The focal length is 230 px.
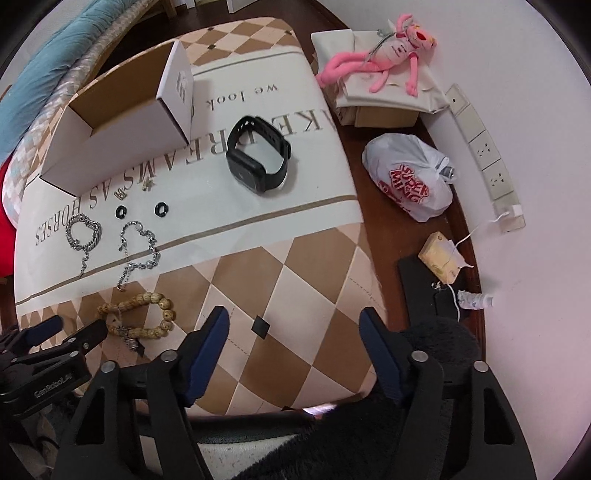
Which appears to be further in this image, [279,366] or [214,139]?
[214,139]

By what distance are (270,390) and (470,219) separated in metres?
0.717

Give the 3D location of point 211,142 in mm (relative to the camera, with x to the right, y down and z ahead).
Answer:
(-80, -106, 193)

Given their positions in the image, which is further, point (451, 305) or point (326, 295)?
point (451, 305)

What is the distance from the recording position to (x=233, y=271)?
0.175 m

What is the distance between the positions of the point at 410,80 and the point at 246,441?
866 mm

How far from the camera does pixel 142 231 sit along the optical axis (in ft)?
0.579

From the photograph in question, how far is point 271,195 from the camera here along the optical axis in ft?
0.609

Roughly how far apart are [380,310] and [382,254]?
1.628 feet

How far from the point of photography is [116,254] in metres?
0.174

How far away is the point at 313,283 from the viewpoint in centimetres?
17.5

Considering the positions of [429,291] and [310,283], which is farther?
[429,291]

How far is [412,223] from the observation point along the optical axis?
649 millimetres

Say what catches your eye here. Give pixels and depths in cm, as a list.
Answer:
- white plastic bag (410, 177): 48.1 cm
- diamond-patterned cloth (295, 258): 17.8 cm

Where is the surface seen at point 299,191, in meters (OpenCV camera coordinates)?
(0.004, -0.051, 0.187)

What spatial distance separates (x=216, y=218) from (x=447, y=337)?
273 mm

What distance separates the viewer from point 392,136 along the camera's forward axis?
1.902 ft

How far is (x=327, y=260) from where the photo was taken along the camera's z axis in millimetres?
178
